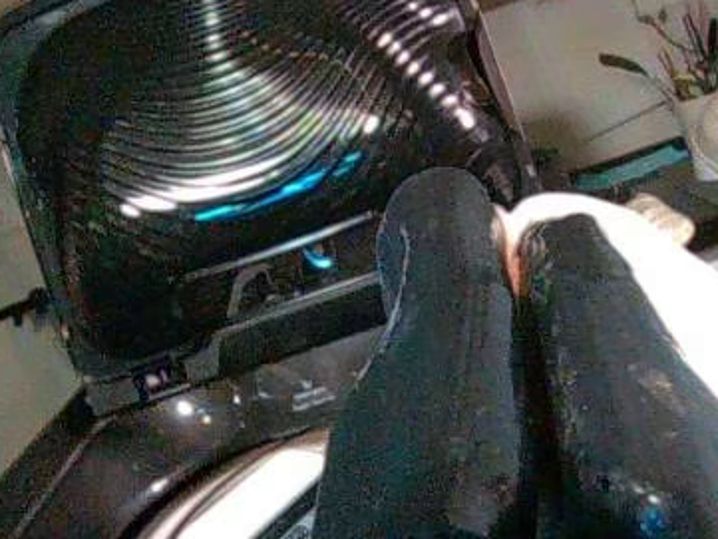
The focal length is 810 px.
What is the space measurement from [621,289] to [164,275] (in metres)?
0.723

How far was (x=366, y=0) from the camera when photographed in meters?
0.683

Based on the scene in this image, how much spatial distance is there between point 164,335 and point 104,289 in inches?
2.77

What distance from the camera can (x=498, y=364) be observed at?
6.4 cm

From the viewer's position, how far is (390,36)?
2.250 feet

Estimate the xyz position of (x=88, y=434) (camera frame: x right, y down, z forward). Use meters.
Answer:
(-0.248, 0.151, 0.796)

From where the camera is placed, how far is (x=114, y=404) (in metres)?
0.819

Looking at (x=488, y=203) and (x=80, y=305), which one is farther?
(x=80, y=305)

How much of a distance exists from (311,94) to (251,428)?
0.348 m

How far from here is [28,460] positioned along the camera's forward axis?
0.755 metres

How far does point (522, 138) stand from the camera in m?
0.729

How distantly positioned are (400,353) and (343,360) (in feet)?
2.498

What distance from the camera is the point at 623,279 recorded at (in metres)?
0.075

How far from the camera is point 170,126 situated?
28.52 inches

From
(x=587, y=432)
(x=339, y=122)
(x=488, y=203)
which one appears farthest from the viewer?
(x=339, y=122)

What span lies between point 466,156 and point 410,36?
0.115 meters

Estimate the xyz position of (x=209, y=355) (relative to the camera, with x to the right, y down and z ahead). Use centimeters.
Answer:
(-14.2, 8.0, 80.9)

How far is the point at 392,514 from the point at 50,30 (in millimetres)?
756

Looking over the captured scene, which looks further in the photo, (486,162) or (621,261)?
(486,162)

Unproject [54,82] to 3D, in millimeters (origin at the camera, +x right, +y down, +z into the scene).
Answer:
(-267, -166, 730)

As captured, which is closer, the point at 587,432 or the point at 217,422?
the point at 587,432

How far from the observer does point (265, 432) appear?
84.6cm

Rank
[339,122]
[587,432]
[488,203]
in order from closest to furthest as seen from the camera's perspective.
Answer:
[587,432] → [488,203] → [339,122]
